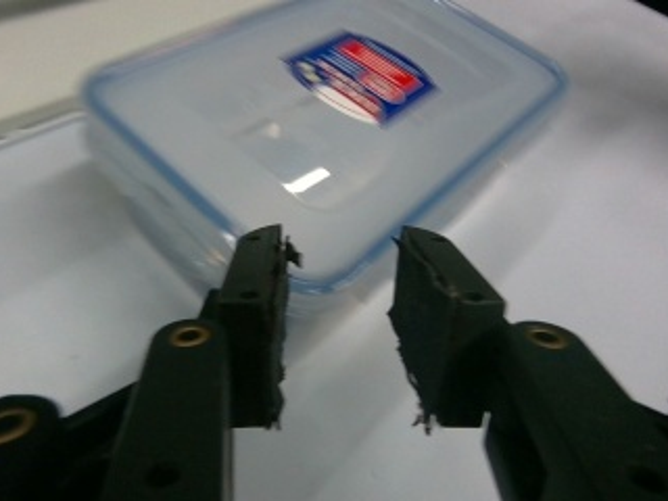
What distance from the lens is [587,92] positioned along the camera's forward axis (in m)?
0.359

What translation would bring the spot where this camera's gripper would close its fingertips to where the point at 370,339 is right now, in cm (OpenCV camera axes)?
(1.5, 3.1, 8.3)

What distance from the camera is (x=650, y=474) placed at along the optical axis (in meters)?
0.052

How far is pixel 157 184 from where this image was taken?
0.140m

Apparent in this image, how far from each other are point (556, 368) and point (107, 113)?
0.488ft

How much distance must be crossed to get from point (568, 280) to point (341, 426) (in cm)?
14.6

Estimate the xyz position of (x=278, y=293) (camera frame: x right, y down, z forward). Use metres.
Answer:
(-0.011, 0.008, 0.088)

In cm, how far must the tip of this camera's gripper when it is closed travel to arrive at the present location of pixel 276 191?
4.3

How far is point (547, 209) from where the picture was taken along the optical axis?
0.271 m

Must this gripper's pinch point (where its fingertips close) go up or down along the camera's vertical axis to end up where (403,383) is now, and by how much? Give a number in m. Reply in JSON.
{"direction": "down", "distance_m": 0.047}

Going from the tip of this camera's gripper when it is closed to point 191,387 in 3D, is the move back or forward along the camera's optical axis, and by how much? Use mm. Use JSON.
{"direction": "back", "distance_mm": 54}

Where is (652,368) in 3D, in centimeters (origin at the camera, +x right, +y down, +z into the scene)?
(14.7, 5.5, 22.1)

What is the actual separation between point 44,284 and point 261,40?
0.441 ft

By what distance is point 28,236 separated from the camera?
186 mm

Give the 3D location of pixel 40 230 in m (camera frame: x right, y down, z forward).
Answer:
(-0.129, -0.009, 0.189)

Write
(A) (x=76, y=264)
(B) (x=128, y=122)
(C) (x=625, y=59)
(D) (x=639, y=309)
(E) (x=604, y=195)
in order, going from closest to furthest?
(B) (x=128, y=122) < (A) (x=76, y=264) < (D) (x=639, y=309) < (E) (x=604, y=195) < (C) (x=625, y=59)

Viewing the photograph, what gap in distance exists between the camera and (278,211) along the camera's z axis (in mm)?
138

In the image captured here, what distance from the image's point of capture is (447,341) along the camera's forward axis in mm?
79

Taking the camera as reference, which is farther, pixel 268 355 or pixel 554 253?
pixel 554 253

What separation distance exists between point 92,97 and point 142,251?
7.0 cm

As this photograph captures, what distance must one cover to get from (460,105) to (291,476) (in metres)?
0.157

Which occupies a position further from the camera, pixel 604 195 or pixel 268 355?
pixel 604 195

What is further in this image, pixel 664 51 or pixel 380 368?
pixel 664 51

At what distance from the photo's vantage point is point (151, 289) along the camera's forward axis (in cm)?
18.6

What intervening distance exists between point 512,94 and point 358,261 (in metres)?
0.121

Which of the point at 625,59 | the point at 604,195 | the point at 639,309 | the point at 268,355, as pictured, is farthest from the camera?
the point at 625,59

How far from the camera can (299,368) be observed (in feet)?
0.597
